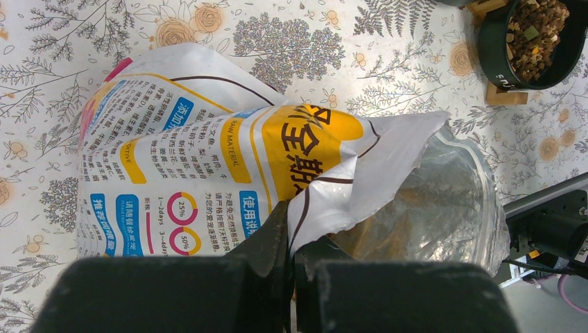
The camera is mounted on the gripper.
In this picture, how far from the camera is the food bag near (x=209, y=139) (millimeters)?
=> Its depth is about 146 millimeters.
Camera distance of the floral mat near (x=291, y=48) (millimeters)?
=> Looks like 346 millimeters.
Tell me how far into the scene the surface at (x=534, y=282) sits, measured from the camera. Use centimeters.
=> About 50.9 centimeters from the camera.
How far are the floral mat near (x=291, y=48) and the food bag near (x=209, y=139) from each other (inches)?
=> I'd say 9.4 inches.
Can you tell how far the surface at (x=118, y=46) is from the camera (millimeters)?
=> It's roughly 303 millimeters from the lens.
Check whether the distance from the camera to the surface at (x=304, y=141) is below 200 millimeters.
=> Yep
